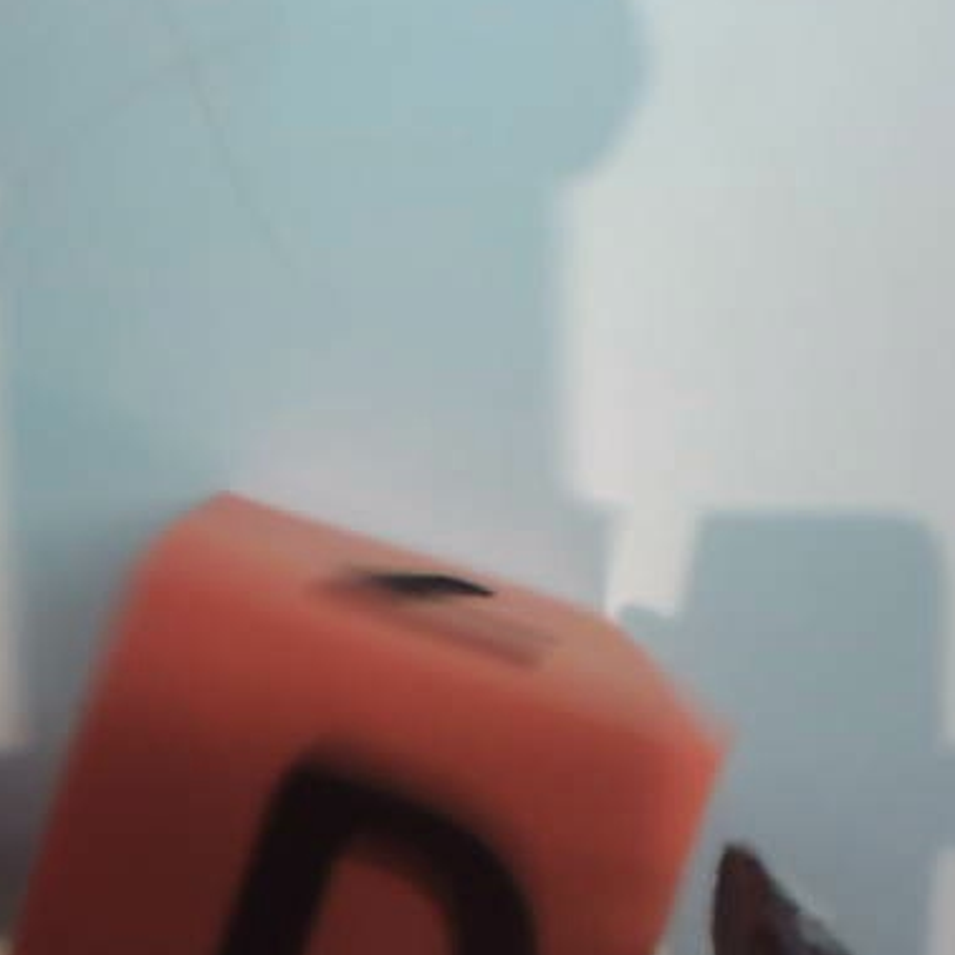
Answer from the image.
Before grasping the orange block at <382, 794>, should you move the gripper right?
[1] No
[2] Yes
2
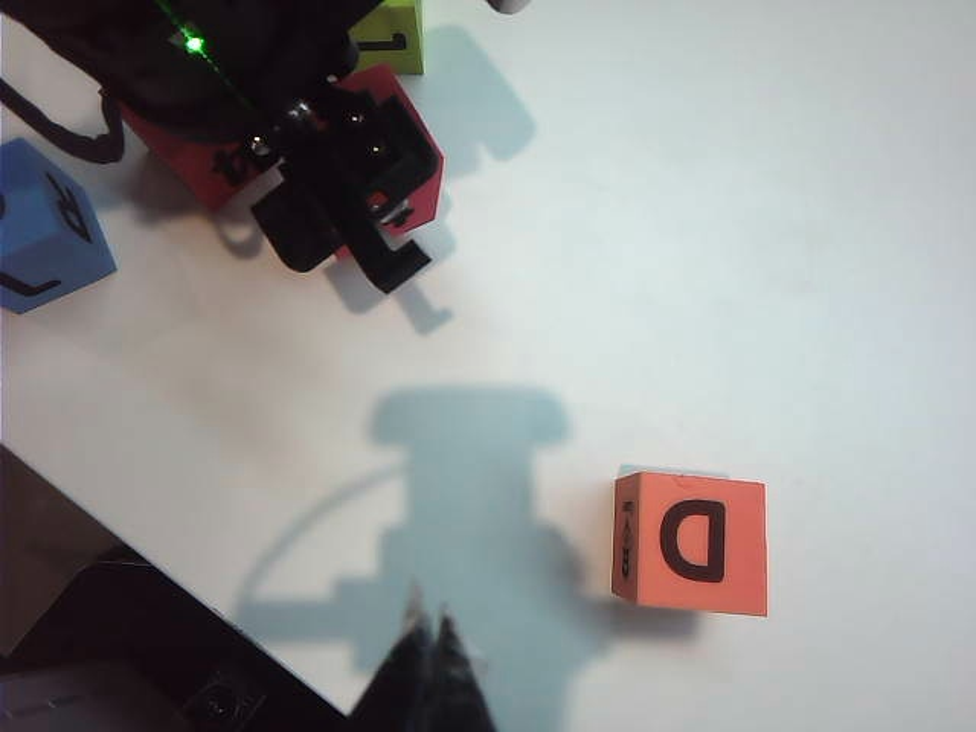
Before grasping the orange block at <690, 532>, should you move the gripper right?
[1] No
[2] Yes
2
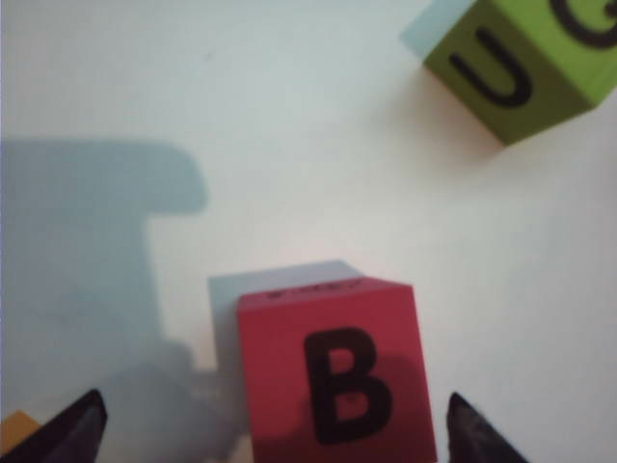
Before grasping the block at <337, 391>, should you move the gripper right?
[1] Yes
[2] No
1
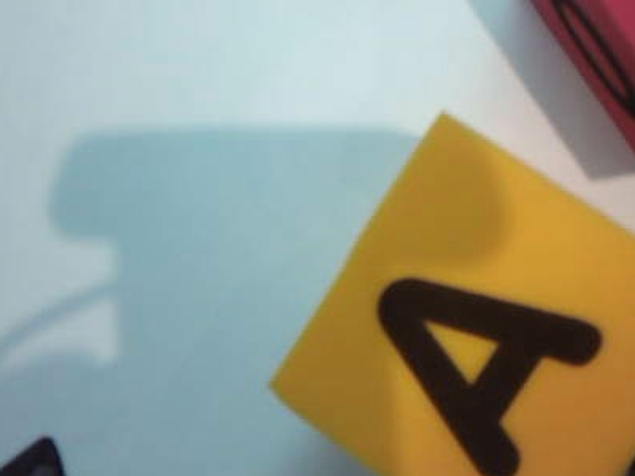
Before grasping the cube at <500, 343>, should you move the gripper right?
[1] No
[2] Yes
2
